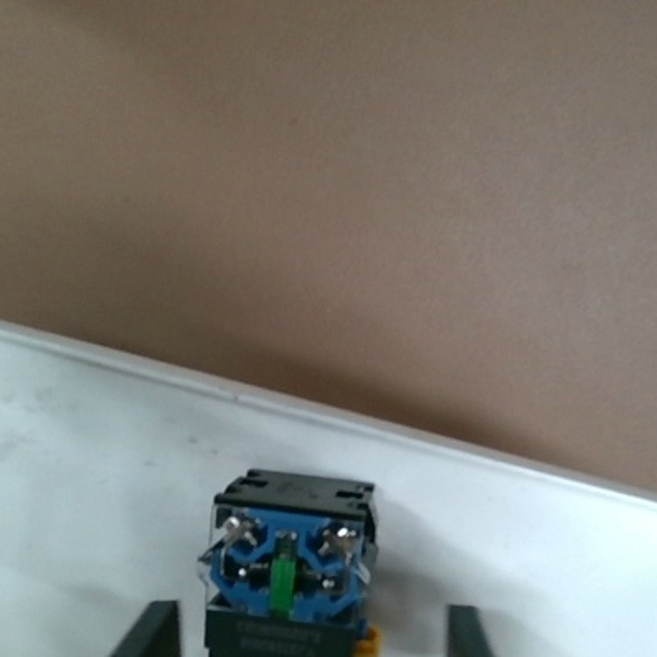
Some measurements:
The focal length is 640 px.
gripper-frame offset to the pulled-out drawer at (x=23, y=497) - 3.5 inches left; 1.1 inches up; 1.1 inches forward
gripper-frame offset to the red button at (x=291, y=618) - 0.2 inches left; 0.4 inches up; 0.5 inches back
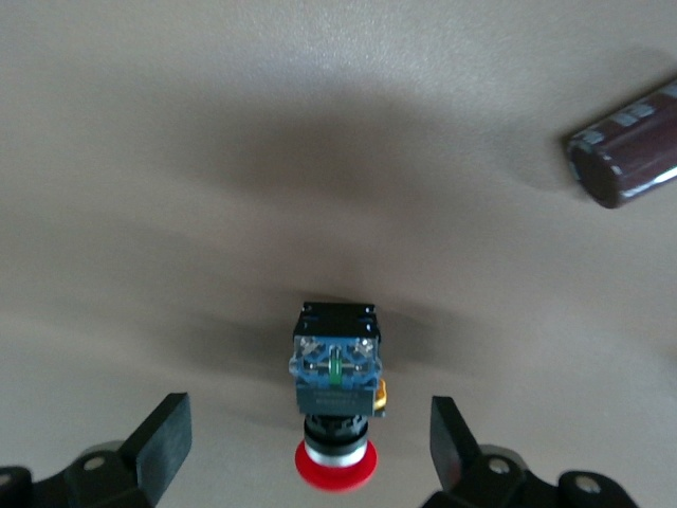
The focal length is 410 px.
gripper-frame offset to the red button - 0.4 inches right; 0.2 inches down; 0.2 inches forward
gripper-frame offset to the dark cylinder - 4.0 inches right; 3.8 inches up; 0.9 inches back
